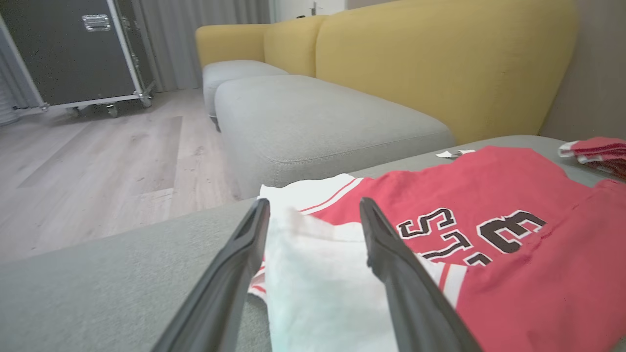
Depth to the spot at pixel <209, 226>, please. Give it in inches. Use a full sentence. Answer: Measured from the camera, the spot at pixel <209, 226> is 10.1 inches away.
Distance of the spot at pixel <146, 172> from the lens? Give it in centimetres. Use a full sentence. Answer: The depth of the spot at pixel <146, 172> is 112.9 centimetres.
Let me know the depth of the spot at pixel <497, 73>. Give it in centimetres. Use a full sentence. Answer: In camera coordinates, the spot at pixel <497, 73> has a depth of 56.7 centimetres.
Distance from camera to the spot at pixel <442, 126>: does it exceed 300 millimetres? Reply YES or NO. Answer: YES
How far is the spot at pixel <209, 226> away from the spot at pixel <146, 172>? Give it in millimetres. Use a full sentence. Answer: Between the spot at pixel <209, 226> and the spot at pixel <146, 172>, the distance is 1115 millimetres.
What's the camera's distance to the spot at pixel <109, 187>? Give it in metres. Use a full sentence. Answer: The range from the camera to the spot at pixel <109, 187> is 1.019 metres.
